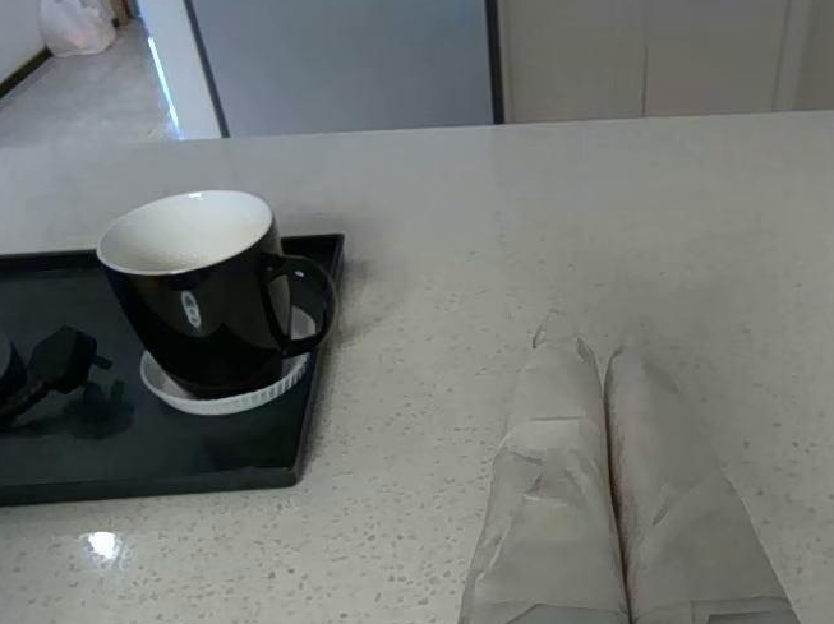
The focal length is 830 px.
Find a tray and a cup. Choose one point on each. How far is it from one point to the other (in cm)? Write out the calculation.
Tray: pixel (153, 452), depth: about 42.5 cm
Cup: pixel (160, 248), depth: about 43.1 cm
Difference in the image plane: about 10.7 cm
Depth difference = 43.1 - 42.5 = 0.6 cm
Straight-line distance = sqrt(difference in the image plane^2 + depth difference^2) = sqrt(10.7^2 + 0.6^2) = 10.7 cm
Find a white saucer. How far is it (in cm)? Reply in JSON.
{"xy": [234, 403], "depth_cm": 44.3}
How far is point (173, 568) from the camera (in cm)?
37.3
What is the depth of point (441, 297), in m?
0.520
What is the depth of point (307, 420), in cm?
42.6
